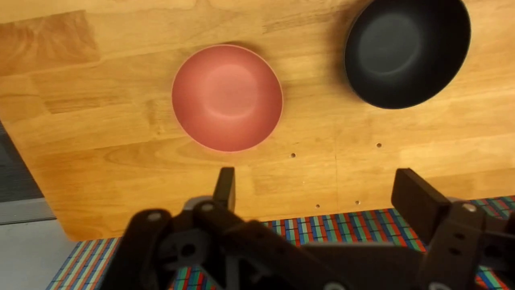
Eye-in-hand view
### Let's figure out how wide the pink bowl located at (x=226, y=88) is. (in mm) Reply in plain English.
About 181 millimeters across.

### I want to know how far the black bowl located at (x=406, y=46) is from the camera. (in mm) Reply in plain English.
470 millimeters, roughly.

